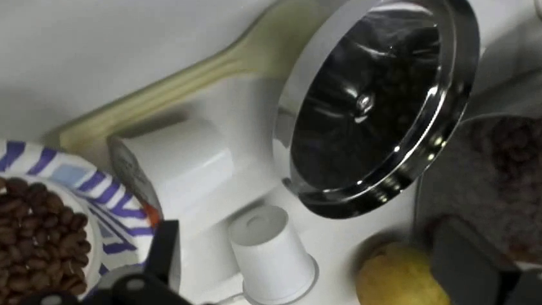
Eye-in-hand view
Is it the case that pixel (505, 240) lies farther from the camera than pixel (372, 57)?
yes
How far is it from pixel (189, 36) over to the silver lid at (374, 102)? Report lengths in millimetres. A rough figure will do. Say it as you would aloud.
one hundred fifteen millimetres
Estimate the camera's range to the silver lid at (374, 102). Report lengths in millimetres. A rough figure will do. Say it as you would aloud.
two hundred seventy-eight millimetres
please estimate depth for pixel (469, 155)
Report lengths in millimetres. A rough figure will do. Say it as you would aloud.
three hundred eighteen millimetres
